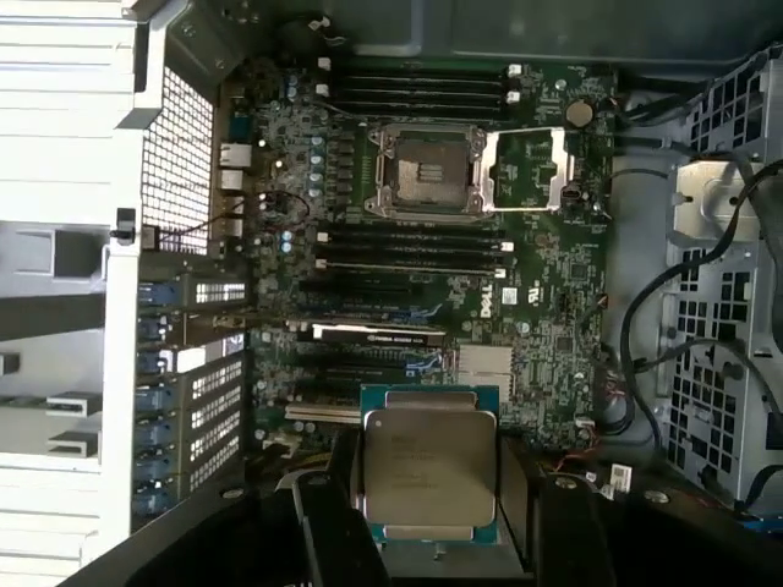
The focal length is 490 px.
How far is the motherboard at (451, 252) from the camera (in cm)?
39.6
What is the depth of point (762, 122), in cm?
30.3
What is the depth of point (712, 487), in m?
0.334
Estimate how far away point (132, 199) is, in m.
0.246
